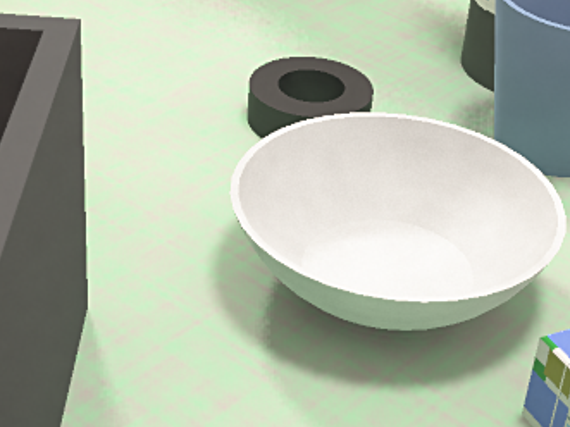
**Question:** depth of the spot at (x=219, y=14)
(A) 69.7 centimetres
(B) 37.2 centimetres
**Answer:** (A) 69.7 centimetres

**Question:** Can you measure the spot at (x=40, y=2) to the spot at (x=0, y=97)?
(A) 103.8 centimetres
(B) 28.8 centimetres
(C) 67.7 centimetres
(D) 44.2 centimetres
**Answer:** (B) 28.8 centimetres

**Question:** Find which of the spot at (x=216, y=420) and the spot at (x=269, y=142) lies farther from the camera.
(A) the spot at (x=269, y=142)
(B) the spot at (x=216, y=420)
**Answer:** (A) the spot at (x=269, y=142)

**Question:** So how far is the spot at (x=269, y=142) from the spot at (x=219, y=14)?
(A) 14.1 centimetres
(B) 20.2 centimetres
(C) 9.9 centimetres
(D) 7.0 centimetres
**Answer:** (B) 20.2 centimetres

**Question:** Give the range difference of the spot at (x=40, y=2) relative to the spot at (x=402, y=116).
(A) 15.5 centimetres
(B) 31.0 centimetres
**Answer:** (A) 15.5 centimetres

**Question:** Do you think the spot at (x=486, y=200) or the spot at (x=0, y=97) is closer to the camera?
(A) the spot at (x=0, y=97)
(B) the spot at (x=486, y=200)
**Answer:** (A) the spot at (x=0, y=97)

